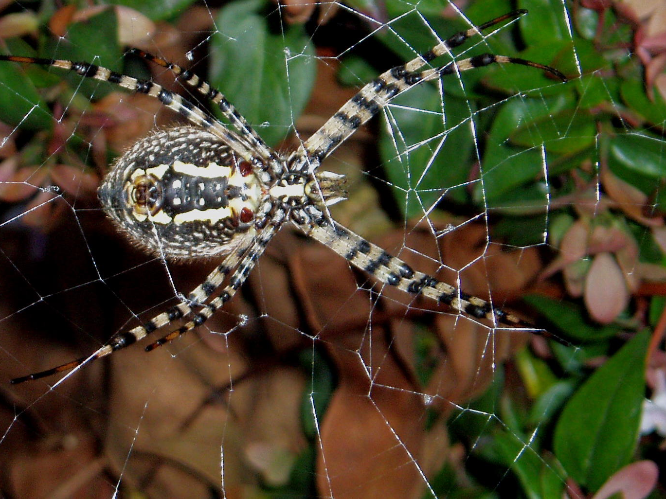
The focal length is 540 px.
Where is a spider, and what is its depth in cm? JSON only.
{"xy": [250, 189], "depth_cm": 5.4}
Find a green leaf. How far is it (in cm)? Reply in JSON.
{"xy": [603, 418], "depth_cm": 5.1}
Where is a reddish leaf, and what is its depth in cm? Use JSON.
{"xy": [605, 289], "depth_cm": 5.3}
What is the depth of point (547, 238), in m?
0.055
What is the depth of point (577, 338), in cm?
5.4
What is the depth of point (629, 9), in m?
0.050
